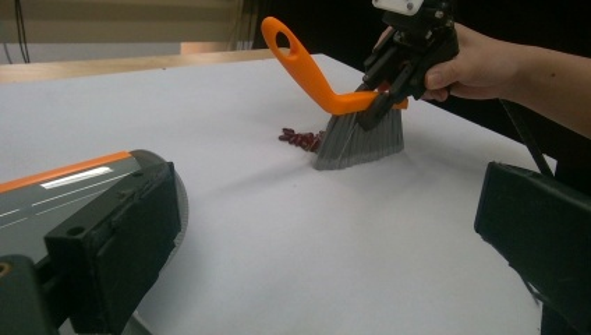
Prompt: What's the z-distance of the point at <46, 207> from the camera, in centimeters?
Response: roughly 20 cm

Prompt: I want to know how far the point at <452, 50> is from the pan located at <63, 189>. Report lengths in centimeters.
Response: roughly 36 cm

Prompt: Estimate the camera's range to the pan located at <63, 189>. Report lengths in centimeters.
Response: roughly 21 cm

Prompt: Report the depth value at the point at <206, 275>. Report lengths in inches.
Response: roughly 7 in

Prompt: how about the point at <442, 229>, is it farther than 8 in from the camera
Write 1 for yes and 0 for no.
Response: 1

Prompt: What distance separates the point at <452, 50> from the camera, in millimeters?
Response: roughly 300 mm

